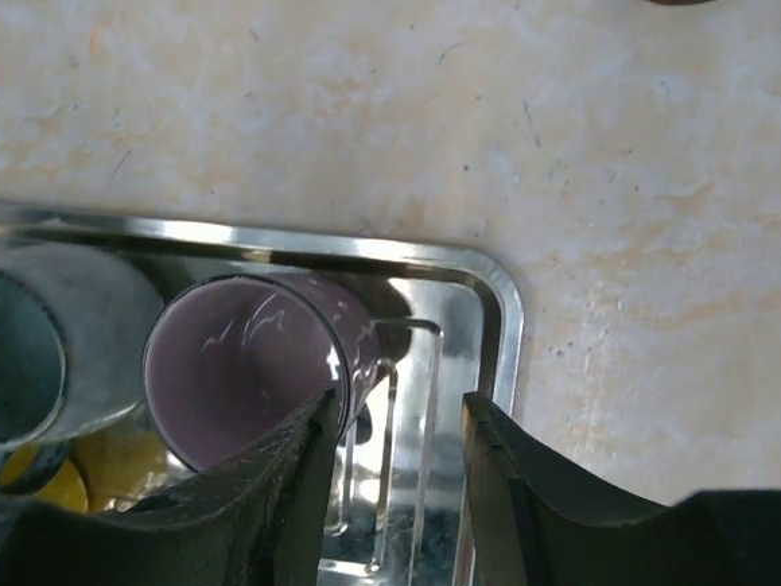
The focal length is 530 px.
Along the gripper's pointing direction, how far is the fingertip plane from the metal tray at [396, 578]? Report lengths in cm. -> About 0.5cm
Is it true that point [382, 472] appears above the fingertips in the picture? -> No
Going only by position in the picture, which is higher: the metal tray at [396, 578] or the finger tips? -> The finger tips
